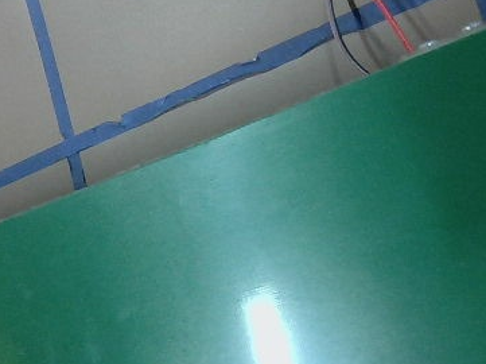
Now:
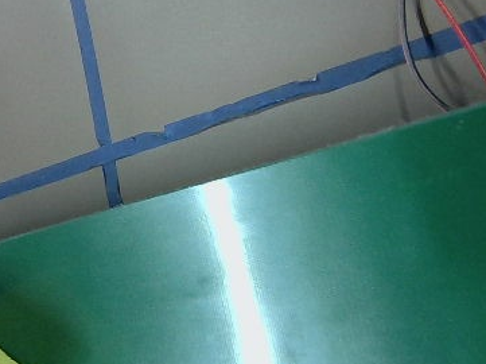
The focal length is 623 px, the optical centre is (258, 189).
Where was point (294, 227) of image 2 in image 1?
[228, 200]
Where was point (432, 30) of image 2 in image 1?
[359, 4]
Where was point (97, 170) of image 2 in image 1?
[63, 162]
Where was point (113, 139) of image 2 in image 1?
[76, 131]
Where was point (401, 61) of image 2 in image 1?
[331, 36]
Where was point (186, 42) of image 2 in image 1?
[135, 33]
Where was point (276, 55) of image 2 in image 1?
[218, 39]
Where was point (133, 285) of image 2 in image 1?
[90, 266]
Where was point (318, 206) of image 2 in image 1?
[247, 179]
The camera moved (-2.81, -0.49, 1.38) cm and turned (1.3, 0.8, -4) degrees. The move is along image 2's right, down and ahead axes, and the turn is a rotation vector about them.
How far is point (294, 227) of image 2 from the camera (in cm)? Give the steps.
Same point in image 1: (228, 200)
Lens distortion: small
Without the rotation = (228, 200) rotated by (-1.3, -0.8, 4) degrees = (218, 212)
Shift in x = 218 - 294 = -76 px
Pixels from centre = 218 - 258 = -40 px
Depth = (focal length * move right - pixels from centre * move ahead) / shift = (623 * (-2.81) - (-40) * 1.38) / (-76) = (-1750.63 - (-55.2)) / (-76) = -1695.43 / (-76) = 22.3 cm
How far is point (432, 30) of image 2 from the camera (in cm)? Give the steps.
Same point in image 1: (359, 4)
Lens distortion: small
Without the rotation = (359, 4) rotated by (-1.3, -0.8, 4) degrees = (362, 27)
Shift in x = 362 - 432 = -70 px
Pixels from centre = 362 - 258 = 104 px
Depth = (focal length * move right - pixels from centre * move ahead) / shift = (623 * (-2.81) - 104 * 1.38) / (-70) = (-1750.63 - 143.52) / (-70) = -1894.15 / (-70) = 27.1 cm
